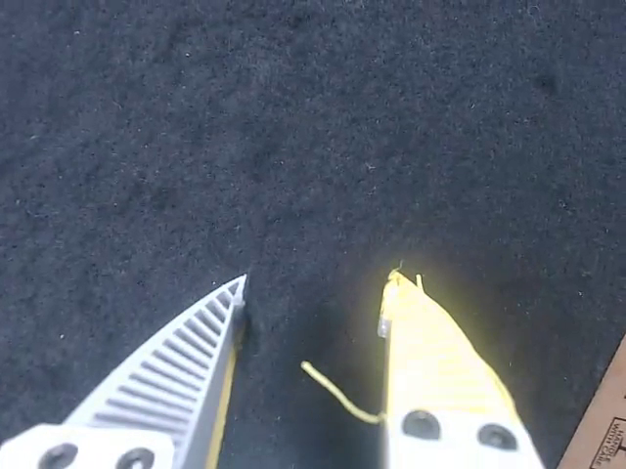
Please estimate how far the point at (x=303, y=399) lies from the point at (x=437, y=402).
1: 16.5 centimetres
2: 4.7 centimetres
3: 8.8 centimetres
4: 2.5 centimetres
3
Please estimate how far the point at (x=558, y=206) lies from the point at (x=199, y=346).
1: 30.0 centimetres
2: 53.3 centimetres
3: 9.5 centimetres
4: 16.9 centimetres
4
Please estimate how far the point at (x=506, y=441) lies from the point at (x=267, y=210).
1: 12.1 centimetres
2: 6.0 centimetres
1
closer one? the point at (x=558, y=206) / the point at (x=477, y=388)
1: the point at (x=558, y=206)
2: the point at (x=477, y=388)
2
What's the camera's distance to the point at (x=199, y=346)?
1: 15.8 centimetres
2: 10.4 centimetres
2
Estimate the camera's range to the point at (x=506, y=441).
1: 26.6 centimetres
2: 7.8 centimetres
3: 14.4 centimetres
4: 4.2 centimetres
2
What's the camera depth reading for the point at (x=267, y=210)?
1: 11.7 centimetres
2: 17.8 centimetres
2
